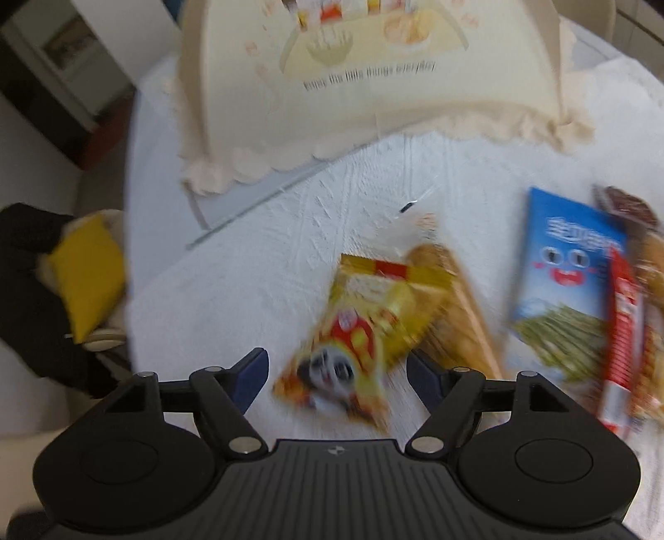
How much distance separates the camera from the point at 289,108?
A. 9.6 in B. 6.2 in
A. 9.6 in

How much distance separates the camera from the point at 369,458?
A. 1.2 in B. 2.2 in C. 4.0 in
B. 2.2 in

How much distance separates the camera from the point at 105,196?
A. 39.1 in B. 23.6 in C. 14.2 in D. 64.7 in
D. 64.7 in

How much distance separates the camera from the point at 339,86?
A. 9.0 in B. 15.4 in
A. 9.0 in

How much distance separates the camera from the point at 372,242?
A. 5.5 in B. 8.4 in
B. 8.4 in

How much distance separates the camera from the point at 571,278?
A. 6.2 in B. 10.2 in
A. 6.2 in

